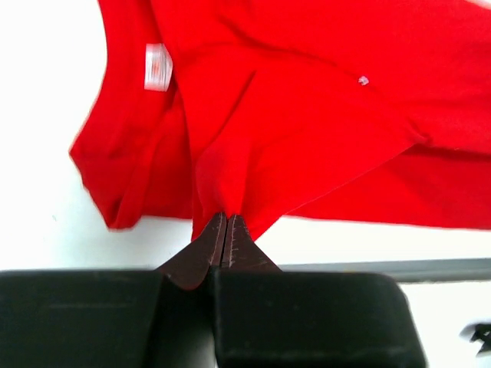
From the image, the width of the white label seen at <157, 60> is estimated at 1.8 centimeters.
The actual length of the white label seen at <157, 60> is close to 3.1 centimeters.
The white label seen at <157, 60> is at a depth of 20.9 centimeters.
